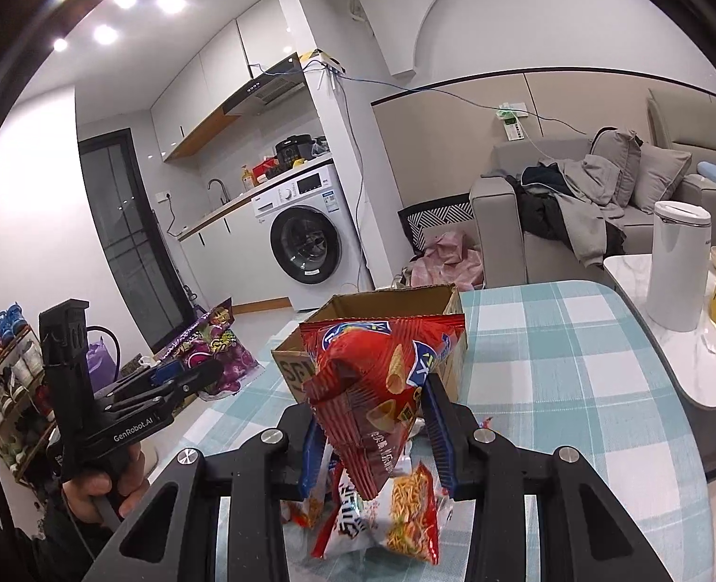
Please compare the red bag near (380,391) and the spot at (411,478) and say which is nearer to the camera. red bag near (380,391)
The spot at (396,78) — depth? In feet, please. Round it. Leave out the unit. 7
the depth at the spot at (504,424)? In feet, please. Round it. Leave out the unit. 1
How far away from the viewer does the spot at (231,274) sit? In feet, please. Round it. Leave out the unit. 9
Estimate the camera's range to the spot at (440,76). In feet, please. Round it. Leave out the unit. 6
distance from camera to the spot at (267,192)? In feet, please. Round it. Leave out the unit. 7
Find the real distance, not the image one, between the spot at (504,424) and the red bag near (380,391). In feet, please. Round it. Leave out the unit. 1
